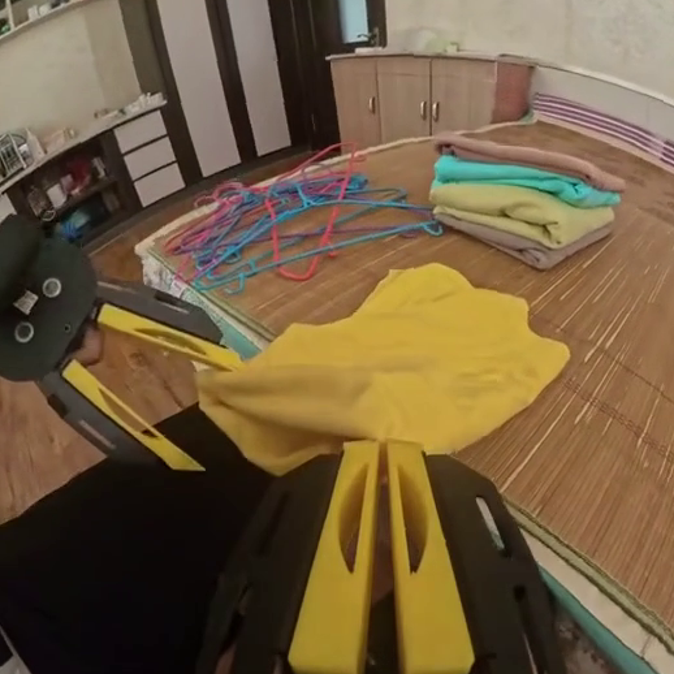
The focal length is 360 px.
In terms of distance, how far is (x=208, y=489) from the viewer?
0.811ft

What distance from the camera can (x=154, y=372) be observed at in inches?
50.52

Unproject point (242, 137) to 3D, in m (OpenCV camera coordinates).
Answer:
(-0.761, -1.642, 2.803)

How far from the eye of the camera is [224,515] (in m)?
0.234

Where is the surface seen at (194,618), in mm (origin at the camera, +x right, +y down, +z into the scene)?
(-103, 178, 185)

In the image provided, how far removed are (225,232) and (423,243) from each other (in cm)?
37.3

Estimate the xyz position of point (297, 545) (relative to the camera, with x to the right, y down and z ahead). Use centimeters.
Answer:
(-1.0, 4.5, 7.1)

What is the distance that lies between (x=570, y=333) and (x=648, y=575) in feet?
1.016

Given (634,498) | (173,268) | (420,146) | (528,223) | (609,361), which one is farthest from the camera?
(420,146)

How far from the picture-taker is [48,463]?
1.053 m

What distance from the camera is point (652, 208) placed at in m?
0.809

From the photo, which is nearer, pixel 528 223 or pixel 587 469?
pixel 587 469

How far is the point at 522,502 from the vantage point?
0.258 meters

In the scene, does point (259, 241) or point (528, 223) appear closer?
point (528, 223)

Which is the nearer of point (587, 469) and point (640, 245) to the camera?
point (587, 469)

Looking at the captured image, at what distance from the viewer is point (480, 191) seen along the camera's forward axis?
0.572 meters

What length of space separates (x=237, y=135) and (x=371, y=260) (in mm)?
2798

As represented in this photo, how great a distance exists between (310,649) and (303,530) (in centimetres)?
2.9

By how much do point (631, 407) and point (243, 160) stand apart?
3.191 m

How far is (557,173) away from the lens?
47.8cm

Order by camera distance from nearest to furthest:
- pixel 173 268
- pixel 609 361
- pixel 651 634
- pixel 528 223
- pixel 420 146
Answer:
pixel 651 634 < pixel 609 361 < pixel 528 223 < pixel 173 268 < pixel 420 146

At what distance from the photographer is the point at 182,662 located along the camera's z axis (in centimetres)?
16.3

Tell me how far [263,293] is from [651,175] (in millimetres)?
1602
